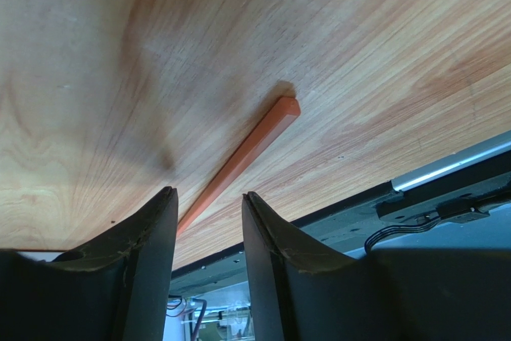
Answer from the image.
What is the Euclidean distance from the gripper fingertips to the orange-brown chopstick at (x=248, y=152)? Use meters. Reply in plain English. Answer: Looks like 0.033 m.
